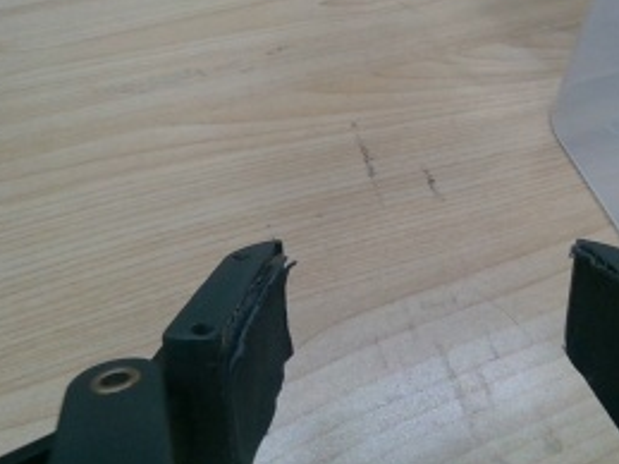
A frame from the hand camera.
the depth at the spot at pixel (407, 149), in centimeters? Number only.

21

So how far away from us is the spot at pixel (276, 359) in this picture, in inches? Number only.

4

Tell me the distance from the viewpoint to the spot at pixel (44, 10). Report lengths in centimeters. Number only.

28

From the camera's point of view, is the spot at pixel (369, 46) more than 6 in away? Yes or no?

yes

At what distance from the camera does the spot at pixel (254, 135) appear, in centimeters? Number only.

22

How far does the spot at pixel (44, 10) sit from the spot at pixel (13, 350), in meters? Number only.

0.18

